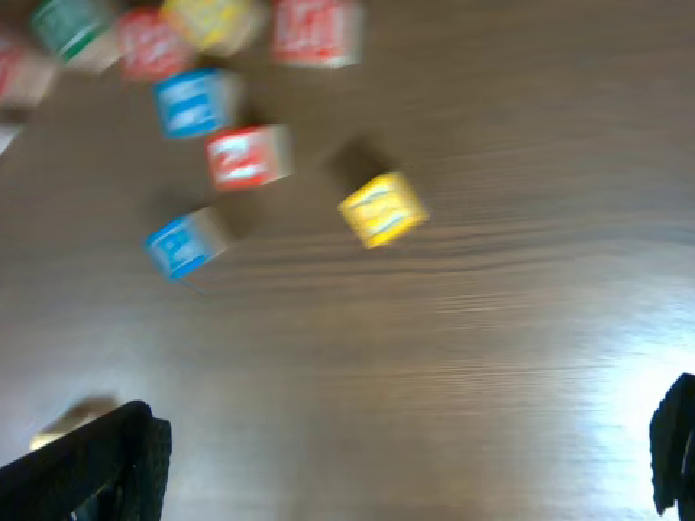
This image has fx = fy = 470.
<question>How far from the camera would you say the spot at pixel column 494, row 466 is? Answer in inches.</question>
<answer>12.7</answer>
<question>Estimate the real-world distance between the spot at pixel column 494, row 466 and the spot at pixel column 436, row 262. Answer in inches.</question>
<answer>6.1</answer>
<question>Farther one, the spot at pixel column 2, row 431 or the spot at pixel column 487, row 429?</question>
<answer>spot at pixel column 2, row 431</answer>
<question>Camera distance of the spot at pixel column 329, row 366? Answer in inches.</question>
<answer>12.9</answer>
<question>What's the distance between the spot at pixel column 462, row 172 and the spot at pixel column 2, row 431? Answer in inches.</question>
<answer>17.1</answer>
